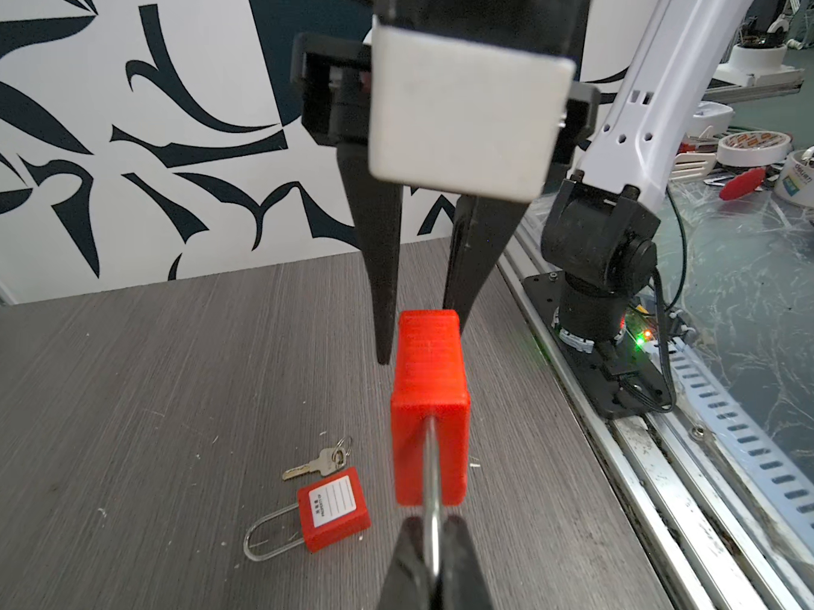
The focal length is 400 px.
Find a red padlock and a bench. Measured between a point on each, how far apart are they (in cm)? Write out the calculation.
Red padlock: at (428, 405), depth ~ 10.0 cm
Bench: at (88, 405), depth ~ 41.0 cm
Offset across the image ~ 35.4 cm
Depth offset = 41.0 - 10.0 = 31.0 cm
Total distance = sqrt(offset across the image**2 + depth offset**2) = sqrt(35.4**2 + 31.0**2) = 47.1 cm
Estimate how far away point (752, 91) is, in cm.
95.4
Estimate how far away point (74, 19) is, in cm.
44.9
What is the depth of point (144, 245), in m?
0.607
